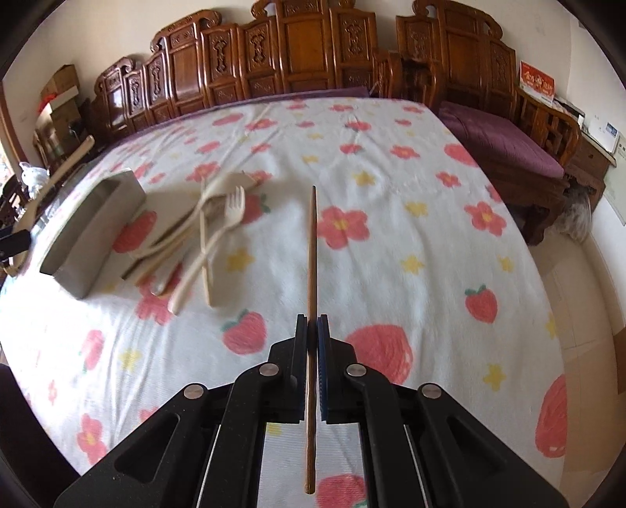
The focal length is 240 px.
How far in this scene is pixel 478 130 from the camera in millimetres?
564

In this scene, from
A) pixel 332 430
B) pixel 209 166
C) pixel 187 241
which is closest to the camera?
pixel 332 430

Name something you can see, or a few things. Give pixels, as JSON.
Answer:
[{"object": "grey tray", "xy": [93, 230]}]

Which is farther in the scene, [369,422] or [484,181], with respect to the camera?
[484,181]

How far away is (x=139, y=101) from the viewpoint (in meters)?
1.021

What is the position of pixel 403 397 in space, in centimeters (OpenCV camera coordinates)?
(3.2, 4.7, 7.1)

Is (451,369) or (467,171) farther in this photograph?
(467,171)

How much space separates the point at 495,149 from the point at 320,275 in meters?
0.761

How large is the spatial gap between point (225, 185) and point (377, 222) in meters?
0.166

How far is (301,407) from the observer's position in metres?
0.068

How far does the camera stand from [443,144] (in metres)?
0.327

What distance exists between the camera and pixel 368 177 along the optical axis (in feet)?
0.892

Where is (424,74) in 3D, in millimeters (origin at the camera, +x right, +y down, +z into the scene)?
(370, -621, 539)

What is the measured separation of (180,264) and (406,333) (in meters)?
0.213

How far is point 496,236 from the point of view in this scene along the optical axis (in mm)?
201

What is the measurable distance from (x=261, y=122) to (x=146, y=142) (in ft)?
1.306

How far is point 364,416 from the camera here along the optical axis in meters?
0.065

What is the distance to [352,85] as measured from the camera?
0.934 meters
